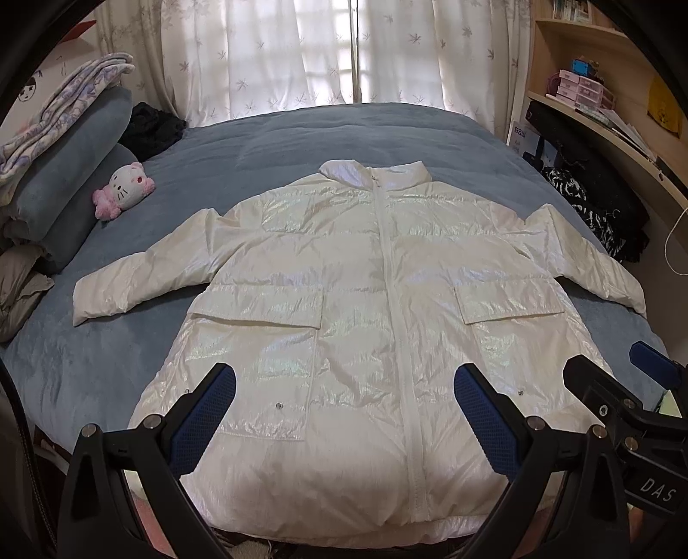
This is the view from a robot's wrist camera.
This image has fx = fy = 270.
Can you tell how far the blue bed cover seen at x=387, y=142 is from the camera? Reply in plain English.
Somewhere near 27.7in.
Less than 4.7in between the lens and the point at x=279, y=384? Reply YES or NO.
NO
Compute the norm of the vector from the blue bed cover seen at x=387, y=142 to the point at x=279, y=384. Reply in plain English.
My estimate is 28.7in.
